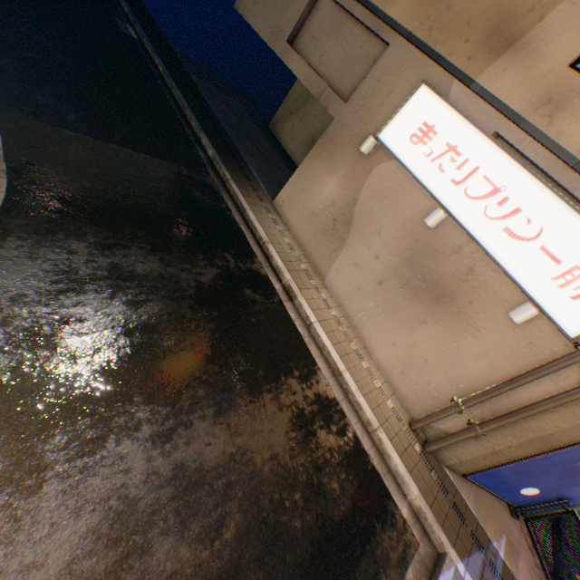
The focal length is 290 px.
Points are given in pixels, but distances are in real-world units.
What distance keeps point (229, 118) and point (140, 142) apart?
677 centimetres

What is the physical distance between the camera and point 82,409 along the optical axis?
11.6 feet

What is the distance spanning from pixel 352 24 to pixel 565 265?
28.4 feet

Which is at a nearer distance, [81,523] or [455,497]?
[81,523]

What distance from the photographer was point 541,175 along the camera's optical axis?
19.3 ft

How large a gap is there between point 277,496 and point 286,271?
5.20 metres

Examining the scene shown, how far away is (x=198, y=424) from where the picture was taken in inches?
168

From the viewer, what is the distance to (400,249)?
7.51m

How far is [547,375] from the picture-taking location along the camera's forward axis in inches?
225

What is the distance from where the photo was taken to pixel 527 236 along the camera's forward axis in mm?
5664

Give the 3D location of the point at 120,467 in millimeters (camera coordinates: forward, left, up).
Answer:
(3432, 2000, -2097)

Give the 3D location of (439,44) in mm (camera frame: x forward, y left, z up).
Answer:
(6789, -3490, 5739)

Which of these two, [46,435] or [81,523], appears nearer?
[81,523]

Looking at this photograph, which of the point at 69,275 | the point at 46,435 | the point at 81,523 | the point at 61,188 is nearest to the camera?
the point at 81,523

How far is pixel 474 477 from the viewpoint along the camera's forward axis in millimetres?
6984

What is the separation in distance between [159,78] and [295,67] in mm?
5909

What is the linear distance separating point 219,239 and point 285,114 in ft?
38.6

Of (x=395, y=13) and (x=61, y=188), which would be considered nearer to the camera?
(x=61, y=188)

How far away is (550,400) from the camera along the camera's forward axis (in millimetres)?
5418

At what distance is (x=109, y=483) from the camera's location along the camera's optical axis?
3279 mm

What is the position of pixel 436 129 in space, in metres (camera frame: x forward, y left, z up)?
(6.66, -3.36, 3.70)

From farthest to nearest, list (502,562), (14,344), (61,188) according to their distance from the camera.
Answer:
(502,562)
(61,188)
(14,344)

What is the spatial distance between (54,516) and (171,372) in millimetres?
1954
